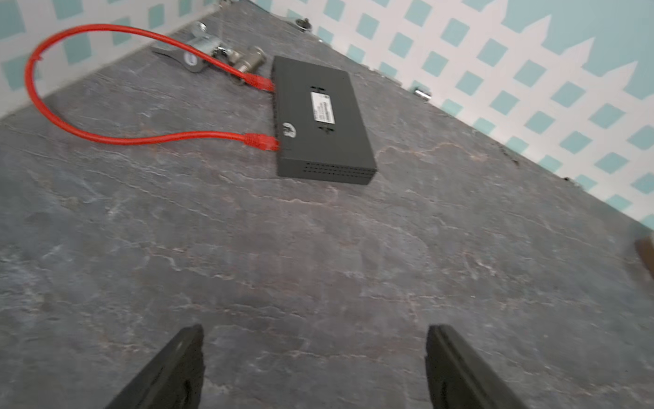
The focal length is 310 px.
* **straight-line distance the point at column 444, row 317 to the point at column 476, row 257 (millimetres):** 84
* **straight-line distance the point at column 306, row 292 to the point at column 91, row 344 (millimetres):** 137
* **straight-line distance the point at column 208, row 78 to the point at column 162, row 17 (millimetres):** 151
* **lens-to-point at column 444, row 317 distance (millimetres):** 277
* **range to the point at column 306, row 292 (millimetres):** 244
